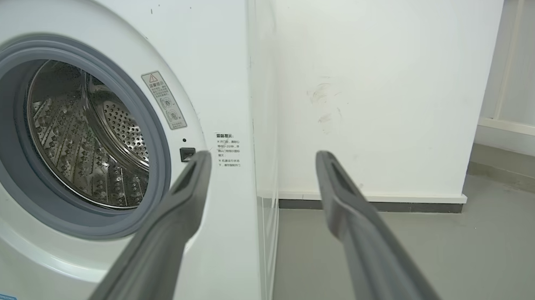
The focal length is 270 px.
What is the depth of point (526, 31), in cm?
113.4
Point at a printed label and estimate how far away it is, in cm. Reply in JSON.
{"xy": [152, 78], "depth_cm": 35.3}
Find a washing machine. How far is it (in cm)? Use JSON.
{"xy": [95, 53], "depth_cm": 34.9}
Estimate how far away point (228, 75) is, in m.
0.319
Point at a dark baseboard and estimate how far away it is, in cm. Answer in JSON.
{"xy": [289, 204], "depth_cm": 108.6}
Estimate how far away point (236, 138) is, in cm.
34.6
